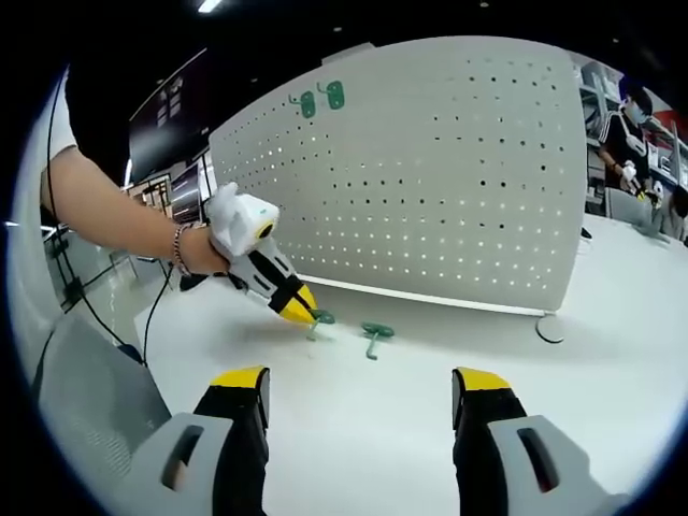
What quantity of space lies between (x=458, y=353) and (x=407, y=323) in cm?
8.6

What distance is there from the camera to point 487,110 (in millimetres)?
181

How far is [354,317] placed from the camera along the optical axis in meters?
0.330

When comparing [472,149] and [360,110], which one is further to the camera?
[360,110]

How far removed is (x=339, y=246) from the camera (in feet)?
1.227

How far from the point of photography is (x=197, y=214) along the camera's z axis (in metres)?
0.680

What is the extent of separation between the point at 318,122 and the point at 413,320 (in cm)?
31.9

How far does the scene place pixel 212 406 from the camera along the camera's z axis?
61 millimetres

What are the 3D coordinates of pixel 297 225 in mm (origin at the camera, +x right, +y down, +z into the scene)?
(-109, -71, 400)

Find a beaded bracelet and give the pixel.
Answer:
[180, 246]

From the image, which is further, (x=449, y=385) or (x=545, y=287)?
(x=545, y=287)

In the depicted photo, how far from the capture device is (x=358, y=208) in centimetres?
32.4

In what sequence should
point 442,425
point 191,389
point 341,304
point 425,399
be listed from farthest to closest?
point 341,304 → point 191,389 → point 425,399 → point 442,425

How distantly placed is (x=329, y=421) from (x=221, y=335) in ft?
0.794

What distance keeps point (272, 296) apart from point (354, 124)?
249 mm

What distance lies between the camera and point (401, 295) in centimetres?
35.7

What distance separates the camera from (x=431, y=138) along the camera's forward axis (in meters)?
0.230

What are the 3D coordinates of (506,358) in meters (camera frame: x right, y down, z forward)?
(0.175, 0.110, 0.208)
